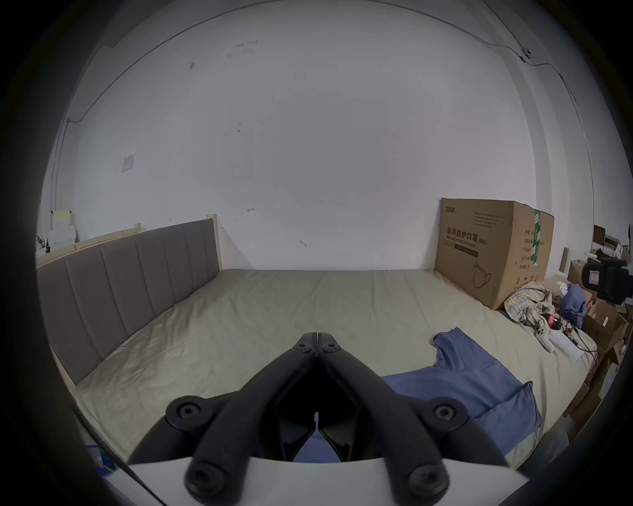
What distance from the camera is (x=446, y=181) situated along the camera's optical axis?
3.320 ft

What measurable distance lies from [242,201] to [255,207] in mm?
94

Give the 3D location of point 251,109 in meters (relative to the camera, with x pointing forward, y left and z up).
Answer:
(0.945, 0.435, 0.956)

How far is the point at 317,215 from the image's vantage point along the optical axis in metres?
1.118

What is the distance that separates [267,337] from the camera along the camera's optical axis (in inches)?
21.40

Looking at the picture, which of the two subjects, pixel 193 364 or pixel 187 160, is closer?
pixel 193 364

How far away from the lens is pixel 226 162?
3.425 ft

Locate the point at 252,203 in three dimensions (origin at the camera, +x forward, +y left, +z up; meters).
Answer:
(1.112, 0.411, 0.316)

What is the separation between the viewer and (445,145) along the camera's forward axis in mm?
940

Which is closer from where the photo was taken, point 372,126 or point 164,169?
point 372,126

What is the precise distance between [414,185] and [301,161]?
2.387 feet

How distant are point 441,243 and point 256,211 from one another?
1239mm

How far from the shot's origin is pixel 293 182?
107.2 centimetres

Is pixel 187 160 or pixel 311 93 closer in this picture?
pixel 311 93

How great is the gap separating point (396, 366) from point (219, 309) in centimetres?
68.3

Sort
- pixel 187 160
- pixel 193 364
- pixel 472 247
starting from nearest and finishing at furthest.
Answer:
pixel 193 364 → pixel 472 247 → pixel 187 160

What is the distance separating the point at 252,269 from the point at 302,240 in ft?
1.271

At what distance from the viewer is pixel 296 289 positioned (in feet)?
2.945

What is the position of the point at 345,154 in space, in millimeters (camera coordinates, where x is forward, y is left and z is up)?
(1015, -169, 592)

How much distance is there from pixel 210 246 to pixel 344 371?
1.197m

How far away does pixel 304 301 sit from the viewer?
2.556 feet

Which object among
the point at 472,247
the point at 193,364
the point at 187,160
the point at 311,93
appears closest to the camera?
the point at 193,364

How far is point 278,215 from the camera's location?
112.7 cm
